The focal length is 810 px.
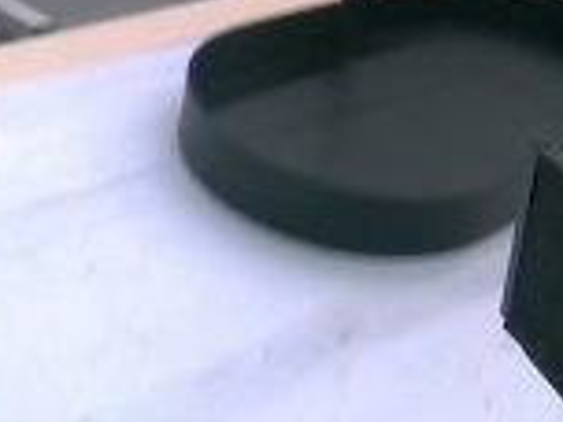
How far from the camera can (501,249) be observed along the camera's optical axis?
34.4 cm

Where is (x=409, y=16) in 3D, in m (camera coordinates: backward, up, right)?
(-0.503, 0.118, 0.074)

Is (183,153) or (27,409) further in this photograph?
(183,153)

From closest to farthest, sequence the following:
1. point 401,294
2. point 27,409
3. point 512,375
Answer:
1. point 27,409
2. point 512,375
3. point 401,294

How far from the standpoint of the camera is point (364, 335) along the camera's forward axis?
0.287m

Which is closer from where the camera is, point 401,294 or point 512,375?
point 512,375

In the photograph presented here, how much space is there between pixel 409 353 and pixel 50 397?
0.400 feet

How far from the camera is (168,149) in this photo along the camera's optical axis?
0.359m

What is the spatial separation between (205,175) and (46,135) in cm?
7.7

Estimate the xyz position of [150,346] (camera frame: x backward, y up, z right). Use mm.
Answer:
(-264, -45, -44)

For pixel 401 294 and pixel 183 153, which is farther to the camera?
pixel 183 153

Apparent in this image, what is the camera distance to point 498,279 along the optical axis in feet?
1.072

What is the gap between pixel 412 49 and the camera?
49.3 centimetres

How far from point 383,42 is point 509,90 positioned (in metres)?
0.076

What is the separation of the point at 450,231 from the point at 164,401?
0.137m

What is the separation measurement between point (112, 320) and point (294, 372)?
6.2 cm

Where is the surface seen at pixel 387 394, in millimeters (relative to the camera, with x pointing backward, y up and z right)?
(-268, -58, 32)

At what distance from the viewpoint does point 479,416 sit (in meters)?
0.268

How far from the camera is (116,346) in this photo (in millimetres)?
260

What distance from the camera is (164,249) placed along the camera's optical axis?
304 millimetres

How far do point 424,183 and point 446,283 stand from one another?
0.067 m

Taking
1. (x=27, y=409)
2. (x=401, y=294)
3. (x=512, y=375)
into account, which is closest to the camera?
(x=27, y=409)

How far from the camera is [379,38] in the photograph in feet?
1.613
